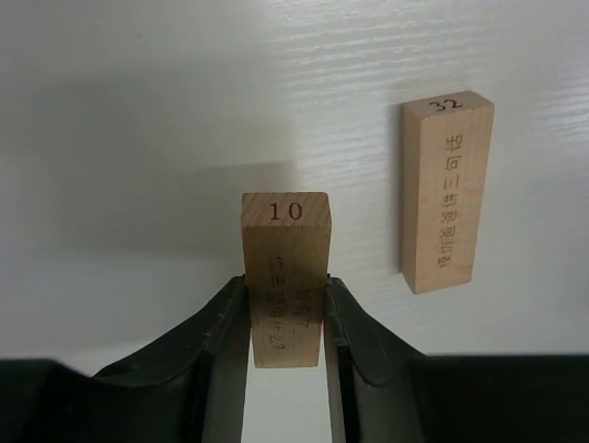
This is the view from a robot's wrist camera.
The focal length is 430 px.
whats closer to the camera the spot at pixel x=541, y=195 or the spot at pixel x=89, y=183 the spot at pixel x=89, y=183
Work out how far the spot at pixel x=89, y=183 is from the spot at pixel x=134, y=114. 27 millimeters
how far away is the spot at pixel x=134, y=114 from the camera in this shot 125 millimeters
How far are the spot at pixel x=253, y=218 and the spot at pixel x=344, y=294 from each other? 33 millimeters
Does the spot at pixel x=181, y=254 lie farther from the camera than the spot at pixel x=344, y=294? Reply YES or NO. YES
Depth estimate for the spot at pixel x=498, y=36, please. 130 millimeters
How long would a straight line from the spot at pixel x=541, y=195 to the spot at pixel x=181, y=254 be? 143 millimeters
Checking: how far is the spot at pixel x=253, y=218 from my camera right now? 118 millimeters
